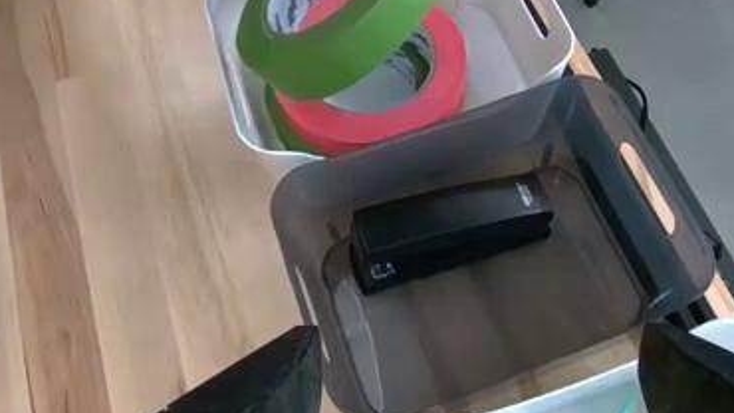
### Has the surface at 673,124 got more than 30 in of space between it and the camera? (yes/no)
Yes

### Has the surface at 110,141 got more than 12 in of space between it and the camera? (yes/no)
Yes

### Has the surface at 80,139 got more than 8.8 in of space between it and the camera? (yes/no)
Yes

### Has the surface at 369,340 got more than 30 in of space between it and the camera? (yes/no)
No

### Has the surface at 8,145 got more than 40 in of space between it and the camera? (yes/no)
No

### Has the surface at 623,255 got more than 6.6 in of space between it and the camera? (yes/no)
Yes

